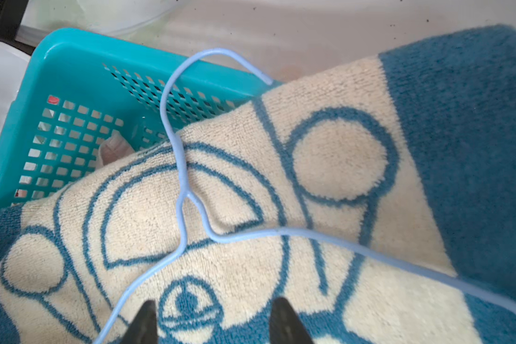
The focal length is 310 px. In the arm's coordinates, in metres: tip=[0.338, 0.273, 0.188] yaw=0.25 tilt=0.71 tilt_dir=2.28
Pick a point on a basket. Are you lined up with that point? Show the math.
Basket: pixel (91, 88)
Spot straight below the gripper: (263, 262)
Gap right in the image ≈ -0.156 m
Gap up in the image ≈ 0.113 m
Image right, in the arm's axes = (cos(yaw), sin(yaw)) = (cos(0.25), sin(0.25)) = (0.969, 0.247)
Image up, in the arm's axes = (-sin(yaw), cos(yaw)) = (-0.247, 0.969)
Move = gap right · image right + gap up · image up = -0.156 · (0.969, 0.247) + 0.113 · (-0.247, 0.969) = (-0.179, 0.071) m
Goal = tip + move = (0.338, 0.273) + (-0.179, 0.071) = (0.159, 0.344) m
Length of the move = √((-0.179)² + 0.071²) = 0.193 m
Lined up (within 0.02 m)? 0.193 ≥ 0.02, so no
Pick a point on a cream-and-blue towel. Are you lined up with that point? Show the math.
Cream-and-blue towel: pixel (452, 152)
Spot straight below the gripper: (263, 262)
Gap right in the image ≈ 0.078 m
Gap up in the image ≈ 0.048 m
Image right, in the arm's axes = (cos(yaw), sin(yaw)) = (cos(0.25), sin(0.25)) = (0.969, 0.247)
Image up, in the arm's axes = (-sin(yaw), cos(yaw)) = (-0.247, 0.969)
Move = gap right · image right + gap up · image up = 0.078 · (0.969, 0.247) + 0.048 · (-0.247, 0.969) = (0.064, 0.066) m
Goal = tip + move = (0.338, 0.273) + (0.064, 0.066) = (0.402, 0.339) m
Length of the move = √(0.064² + 0.066²) = 0.092 m
Lined up (within 0.02 m)? 0.092 ≥ 0.02, so no
